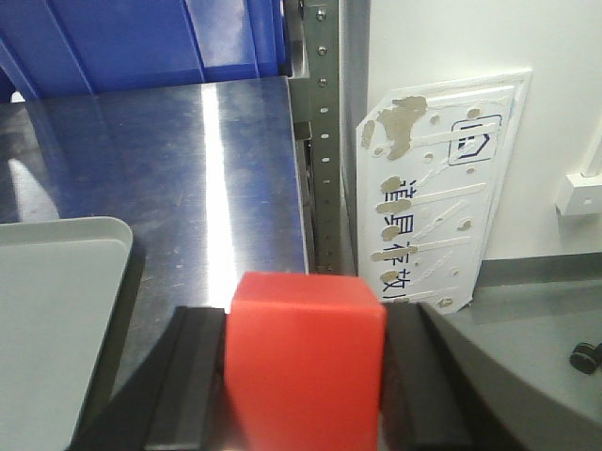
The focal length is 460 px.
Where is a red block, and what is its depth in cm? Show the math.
Position in the image: (306, 334)
Edge pixels: (226, 360), (380, 366)
Span in pixels = sqrt((380 - 226)^2 + (366 - 360)^2) = 154 px
Actual span ≈ 3.1 cm
Distance = focal length * actual span / span in pixels = 460 * 3.1 / 154 = 9.3 cm
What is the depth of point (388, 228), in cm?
97.0
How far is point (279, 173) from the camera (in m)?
0.417
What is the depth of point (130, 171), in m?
0.435
